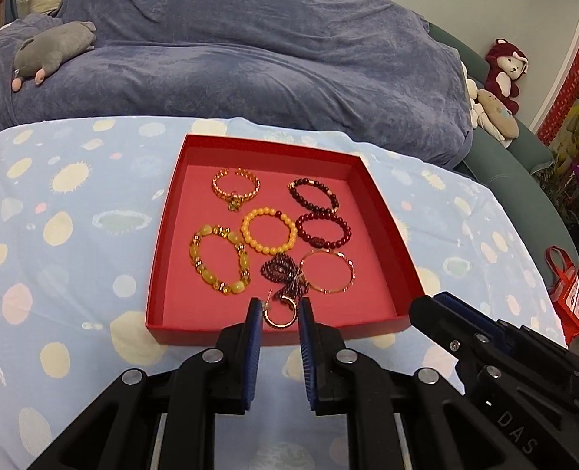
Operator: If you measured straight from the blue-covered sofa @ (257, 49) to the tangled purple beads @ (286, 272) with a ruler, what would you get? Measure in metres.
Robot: approx. 1.049 m
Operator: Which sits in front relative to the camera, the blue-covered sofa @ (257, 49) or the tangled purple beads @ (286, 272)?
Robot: the tangled purple beads
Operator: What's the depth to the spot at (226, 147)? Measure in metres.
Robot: approx. 0.320 m
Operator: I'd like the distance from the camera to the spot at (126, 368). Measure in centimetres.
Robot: approx. 16.5 cm
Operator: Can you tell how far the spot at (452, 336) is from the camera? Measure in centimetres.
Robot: approx. 10.2 cm
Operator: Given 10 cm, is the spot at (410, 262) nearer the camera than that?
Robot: no
